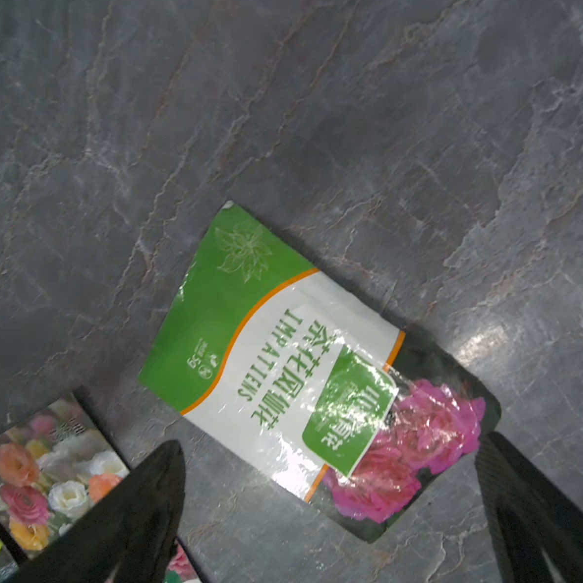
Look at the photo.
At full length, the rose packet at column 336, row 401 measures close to 146 millimetres.
